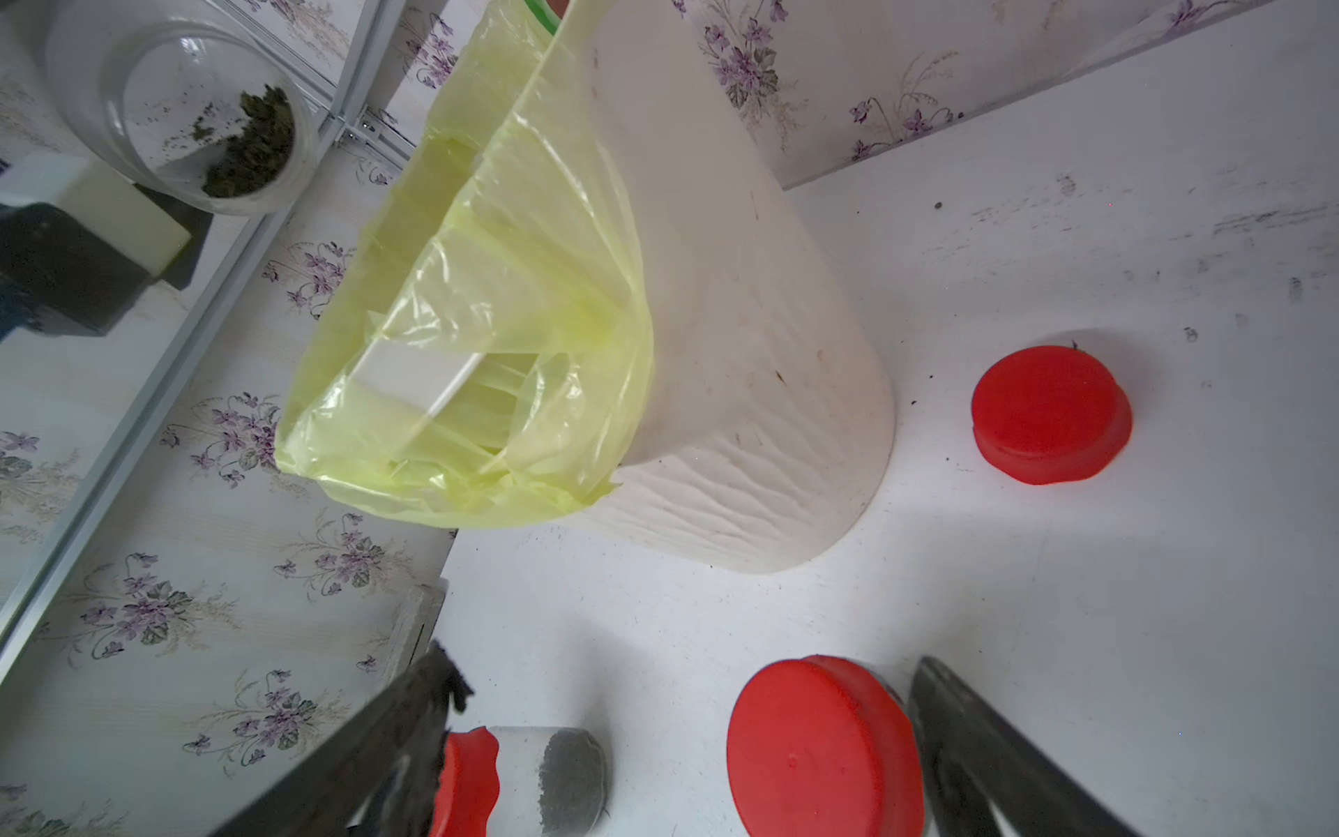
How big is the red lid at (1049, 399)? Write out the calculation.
Actual size ≈ 7.0 cm
Edges: (1044, 346), (1059, 481)
Apparent size = √((1059 - 1044)² + (481 - 346)²) = 136 px
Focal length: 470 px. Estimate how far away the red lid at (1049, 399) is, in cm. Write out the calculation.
Depth = focal length · actual size / apparent size = 470 · 7.0 / 136 = 24.2 cm
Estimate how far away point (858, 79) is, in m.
0.44
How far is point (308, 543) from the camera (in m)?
0.68
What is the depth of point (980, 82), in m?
0.41
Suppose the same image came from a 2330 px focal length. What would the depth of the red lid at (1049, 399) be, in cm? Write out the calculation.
Depth = focal length · actual size / apparent size = 2330 · 7.0 / 136 = 119.9 cm
